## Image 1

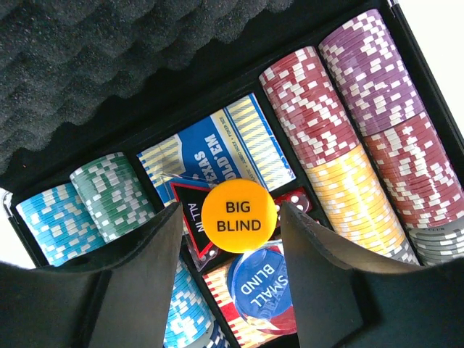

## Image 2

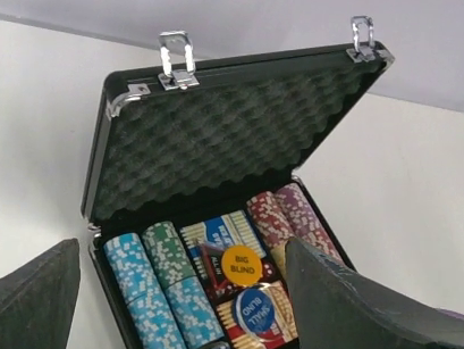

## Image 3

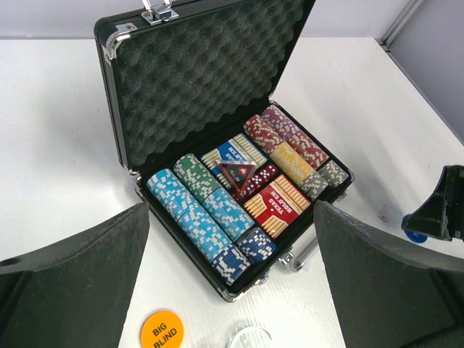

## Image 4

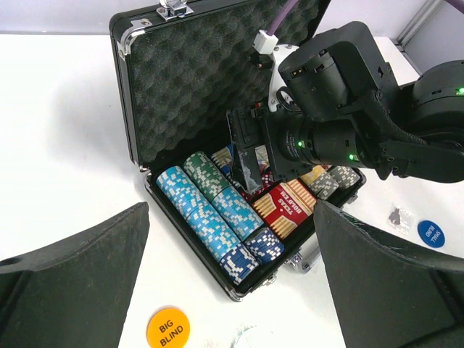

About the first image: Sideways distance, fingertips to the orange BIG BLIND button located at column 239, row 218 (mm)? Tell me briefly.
Close to 5 millimeters right.
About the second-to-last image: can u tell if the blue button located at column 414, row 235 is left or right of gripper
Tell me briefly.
That's right.
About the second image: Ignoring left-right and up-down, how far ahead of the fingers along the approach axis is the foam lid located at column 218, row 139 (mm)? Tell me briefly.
It's 245 millimeters.
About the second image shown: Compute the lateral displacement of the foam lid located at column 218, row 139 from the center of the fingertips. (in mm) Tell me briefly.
Just about 33 millimeters right.
